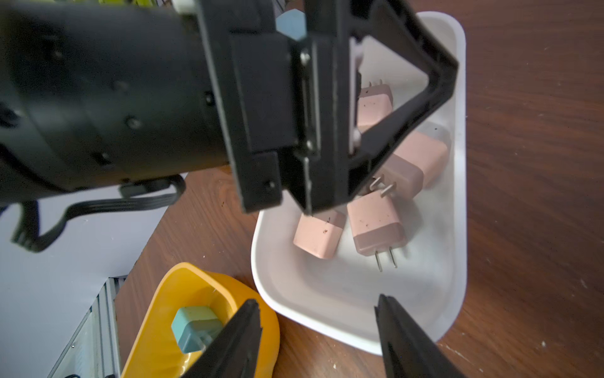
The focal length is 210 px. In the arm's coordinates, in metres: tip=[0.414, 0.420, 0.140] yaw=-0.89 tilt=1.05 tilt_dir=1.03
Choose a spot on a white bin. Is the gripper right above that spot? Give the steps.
White bin: pixel (359, 340)
Going straight down, the gripper lands at: (381, 312)
Error right in the picture: about 0.002 m
Error up in the picture: about -0.013 m
Picture right, in the arm's axes = (cos(yaw), sin(yaw)) = (cos(-0.89), sin(-0.89)) = (0.629, -0.777)
Picture up, in the arm's axes = (-sin(yaw), cos(yaw)) = (0.777, 0.629)
Move = error right * picture right + error up * picture up = 0.002 * (0.629, -0.777) + (-0.013) * (0.777, 0.629) = (-0.009, -0.010) m
Goal = tip + move = (0.414, 0.420) + (-0.009, -0.010) = (0.405, 0.410) m
Distance to move = sqrt((-0.009)^2 + (-0.010)^2) = 0.013 m
Lined up (within 0.02 m)? 0.013 < 0.02, so yes
